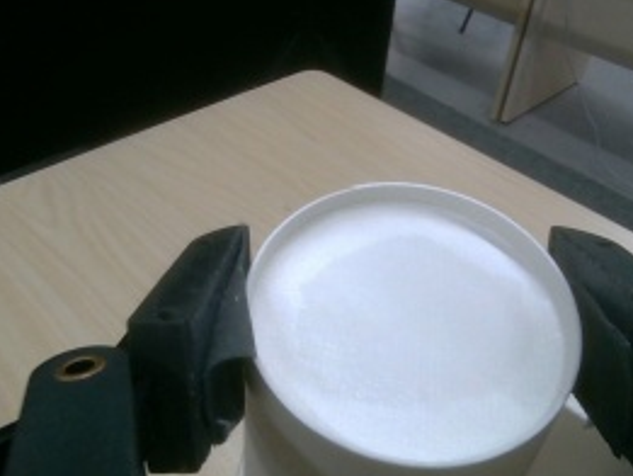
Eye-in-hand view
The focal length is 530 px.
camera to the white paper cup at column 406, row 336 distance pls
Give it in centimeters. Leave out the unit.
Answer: 8.2
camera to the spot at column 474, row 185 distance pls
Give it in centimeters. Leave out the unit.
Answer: 49.2
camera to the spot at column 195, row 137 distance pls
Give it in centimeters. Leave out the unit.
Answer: 53.3
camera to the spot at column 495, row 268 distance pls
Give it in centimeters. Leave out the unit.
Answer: 8.8
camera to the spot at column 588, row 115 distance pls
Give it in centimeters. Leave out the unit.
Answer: 184.1
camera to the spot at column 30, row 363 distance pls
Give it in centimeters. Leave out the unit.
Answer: 34.2
